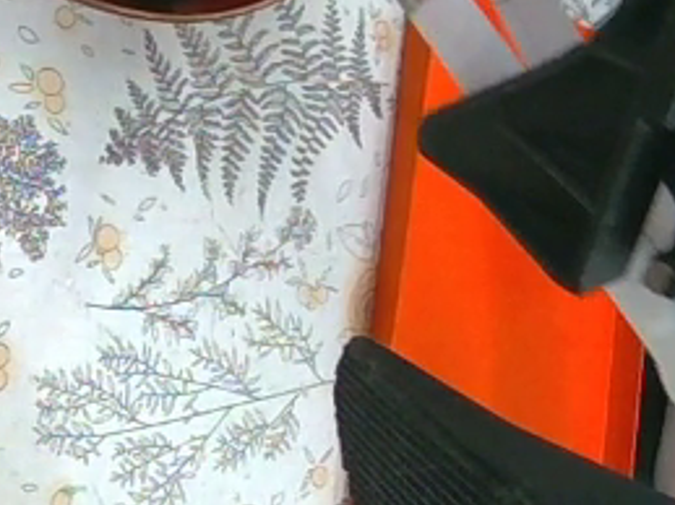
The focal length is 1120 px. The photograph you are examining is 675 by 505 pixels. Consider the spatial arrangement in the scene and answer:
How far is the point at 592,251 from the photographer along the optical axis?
0.31 metres

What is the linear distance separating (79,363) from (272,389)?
9.8cm

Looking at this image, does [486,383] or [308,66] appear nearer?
[308,66]

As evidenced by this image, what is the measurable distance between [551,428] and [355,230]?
180 mm

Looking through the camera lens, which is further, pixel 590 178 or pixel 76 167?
pixel 76 167

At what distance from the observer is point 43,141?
37.4cm

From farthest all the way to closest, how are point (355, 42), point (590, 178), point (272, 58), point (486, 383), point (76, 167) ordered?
point (486, 383)
point (355, 42)
point (272, 58)
point (76, 167)
point (590, 178)

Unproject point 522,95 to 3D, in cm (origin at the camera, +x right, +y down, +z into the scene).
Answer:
(4.8, -4.3, 32.2)

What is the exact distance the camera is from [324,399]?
48.6 centimetres

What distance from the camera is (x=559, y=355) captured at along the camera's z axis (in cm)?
61.8

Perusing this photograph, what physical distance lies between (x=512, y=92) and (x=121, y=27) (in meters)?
0.15

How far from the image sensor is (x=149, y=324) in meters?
0.41

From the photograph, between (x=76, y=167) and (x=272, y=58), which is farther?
(x=272, y=58)

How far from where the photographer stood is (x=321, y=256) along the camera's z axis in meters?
0.48

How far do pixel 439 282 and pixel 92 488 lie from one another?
8.16 inches

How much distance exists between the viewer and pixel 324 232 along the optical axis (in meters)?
0.48

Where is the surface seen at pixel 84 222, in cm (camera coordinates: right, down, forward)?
(-8.9, -1.1, 38.9)

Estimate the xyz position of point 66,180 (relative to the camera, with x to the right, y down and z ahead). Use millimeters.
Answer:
(-94, -25, 382)

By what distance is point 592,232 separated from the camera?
30.6 cm

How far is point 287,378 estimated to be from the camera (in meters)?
0.47

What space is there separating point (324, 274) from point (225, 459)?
9.0cm

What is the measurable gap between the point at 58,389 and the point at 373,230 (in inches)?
6.99

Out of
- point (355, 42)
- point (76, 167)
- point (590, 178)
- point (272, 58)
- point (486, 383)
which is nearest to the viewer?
point (590, 178)
